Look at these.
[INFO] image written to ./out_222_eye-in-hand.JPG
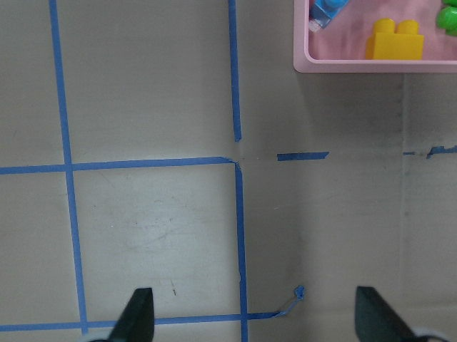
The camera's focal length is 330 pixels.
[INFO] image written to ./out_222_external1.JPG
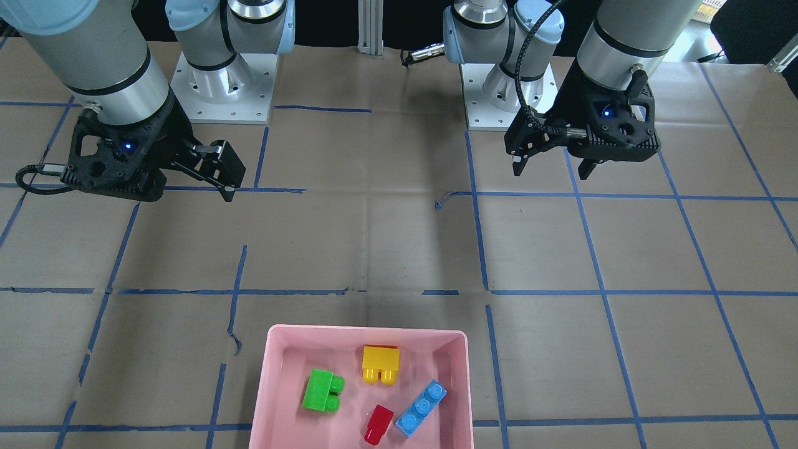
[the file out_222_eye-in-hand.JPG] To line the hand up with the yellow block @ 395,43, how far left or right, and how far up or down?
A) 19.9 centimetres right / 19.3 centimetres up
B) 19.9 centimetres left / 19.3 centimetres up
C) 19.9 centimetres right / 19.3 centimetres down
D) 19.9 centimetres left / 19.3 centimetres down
A) 19.9 centimetres right / 19.3 centimetres up
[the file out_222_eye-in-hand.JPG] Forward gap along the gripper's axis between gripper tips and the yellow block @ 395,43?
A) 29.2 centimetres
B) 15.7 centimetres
A) 29.2 centimetres
